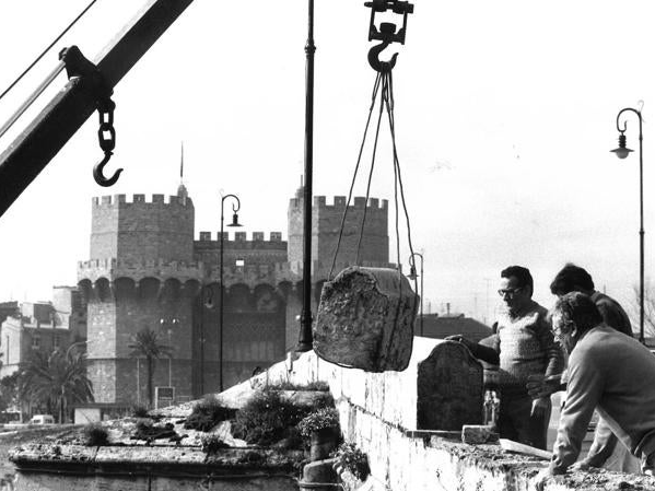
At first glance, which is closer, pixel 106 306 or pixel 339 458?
pixel 339 458

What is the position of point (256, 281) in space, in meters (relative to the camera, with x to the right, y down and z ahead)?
(-3.47, 1.76, 66.33)

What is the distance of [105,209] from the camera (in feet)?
225

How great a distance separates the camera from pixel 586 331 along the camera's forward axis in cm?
392

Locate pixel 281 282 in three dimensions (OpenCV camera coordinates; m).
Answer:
(-2.24, 1.82, 66.33)

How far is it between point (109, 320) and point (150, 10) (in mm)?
61482

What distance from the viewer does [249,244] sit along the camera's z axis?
7046 centimetres

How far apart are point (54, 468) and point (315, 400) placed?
2.44 m

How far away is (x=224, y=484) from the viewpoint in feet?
33.9

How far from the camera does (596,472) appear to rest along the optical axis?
3.48 meters

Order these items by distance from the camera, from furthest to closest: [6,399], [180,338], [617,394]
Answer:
1. [6,399]
2. [180,338]
3. [617,394]

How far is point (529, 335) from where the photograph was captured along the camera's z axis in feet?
19.8

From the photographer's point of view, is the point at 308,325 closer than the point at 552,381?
No

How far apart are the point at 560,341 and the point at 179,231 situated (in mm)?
64351

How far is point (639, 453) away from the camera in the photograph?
12.9ft

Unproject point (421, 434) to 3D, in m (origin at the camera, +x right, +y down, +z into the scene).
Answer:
(0.39, 0.79, 5.67)

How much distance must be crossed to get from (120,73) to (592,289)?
2.09m

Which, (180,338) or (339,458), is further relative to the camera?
(180,338)

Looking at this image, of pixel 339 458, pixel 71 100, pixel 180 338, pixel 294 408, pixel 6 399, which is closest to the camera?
pixel 71 100

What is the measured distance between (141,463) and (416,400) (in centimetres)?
542

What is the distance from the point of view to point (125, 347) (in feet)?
217

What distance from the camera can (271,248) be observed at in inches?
2764

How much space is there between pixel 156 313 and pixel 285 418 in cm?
5581
